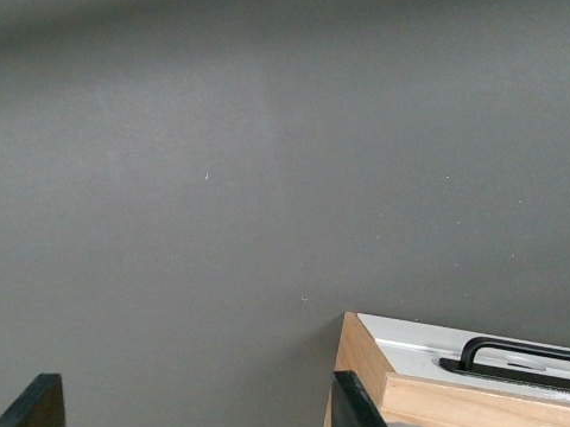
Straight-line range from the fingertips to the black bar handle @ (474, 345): 37.5 cm.
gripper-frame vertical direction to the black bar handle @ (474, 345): Down.
